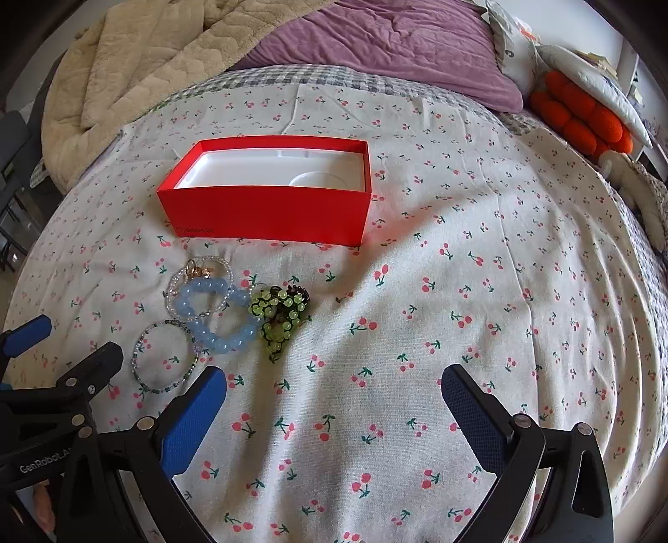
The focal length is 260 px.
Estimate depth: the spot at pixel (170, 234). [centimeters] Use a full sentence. The distance between the lens and the spot at pixel (170, 234) is 21.5 centimeters.
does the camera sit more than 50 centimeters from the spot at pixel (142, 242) nope
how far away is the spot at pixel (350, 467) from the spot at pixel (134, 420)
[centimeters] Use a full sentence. From the spot at pixel (134, 420) to the spot at pixel (350, 467) it is 16.0 centimeters.
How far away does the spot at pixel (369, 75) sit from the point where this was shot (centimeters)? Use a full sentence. From where the picture was taken, the spot at pixel (369, 75) is about 41.5 centimeters away.
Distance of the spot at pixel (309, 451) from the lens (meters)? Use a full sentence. The camera sees the spot at pixel (309, 451) at a depth of 0.139 meters.
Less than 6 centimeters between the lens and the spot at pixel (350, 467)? nope
